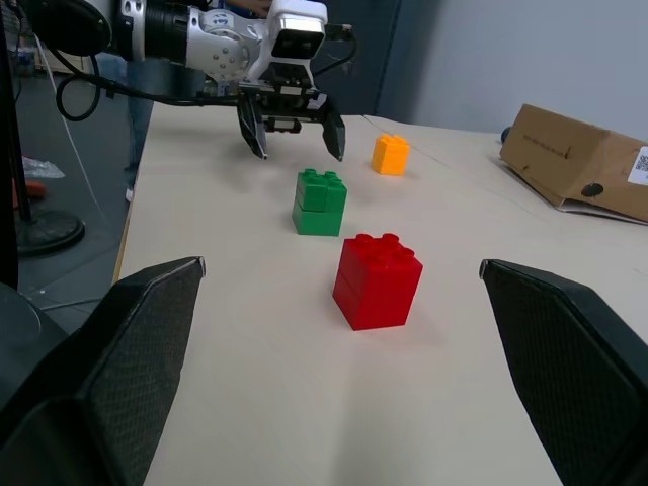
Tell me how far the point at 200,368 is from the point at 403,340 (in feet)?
0.328

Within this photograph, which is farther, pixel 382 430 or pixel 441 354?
pixel 441 354

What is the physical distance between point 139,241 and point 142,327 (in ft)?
0.652

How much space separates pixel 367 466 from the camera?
13.7 cm

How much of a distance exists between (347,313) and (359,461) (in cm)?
8.1

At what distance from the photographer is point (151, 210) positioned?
28.9 centimetres

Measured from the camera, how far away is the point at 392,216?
353 mm

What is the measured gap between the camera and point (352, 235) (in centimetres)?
30.5

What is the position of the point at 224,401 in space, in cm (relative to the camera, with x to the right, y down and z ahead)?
(-3.6, 6.1, 15.1)

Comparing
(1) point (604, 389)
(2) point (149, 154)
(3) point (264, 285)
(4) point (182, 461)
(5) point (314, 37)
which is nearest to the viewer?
(1) point (604, 389)

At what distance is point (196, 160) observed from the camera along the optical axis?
0.398 m

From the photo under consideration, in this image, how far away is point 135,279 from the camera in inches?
2.98

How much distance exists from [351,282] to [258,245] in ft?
0.287

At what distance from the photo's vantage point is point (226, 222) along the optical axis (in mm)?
291

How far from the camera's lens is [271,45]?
319mm

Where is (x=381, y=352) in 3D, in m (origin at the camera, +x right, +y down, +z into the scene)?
(0.030, 0.054, 0.192)

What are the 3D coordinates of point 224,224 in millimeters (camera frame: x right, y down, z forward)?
(-68, -12, 288)

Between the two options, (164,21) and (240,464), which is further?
(164,21)

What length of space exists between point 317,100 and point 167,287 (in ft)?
1.108

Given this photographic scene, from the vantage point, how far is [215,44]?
376 millimetres

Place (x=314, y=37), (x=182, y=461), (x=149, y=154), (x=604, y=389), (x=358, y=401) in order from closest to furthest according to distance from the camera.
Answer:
(x=604, y=389) → (x=182, y=461) → (x=358, y=401) → (x=314, y=37) → (x=149, y=154)

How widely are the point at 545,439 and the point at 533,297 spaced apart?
0.027 m

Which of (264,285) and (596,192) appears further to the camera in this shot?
(596,192)
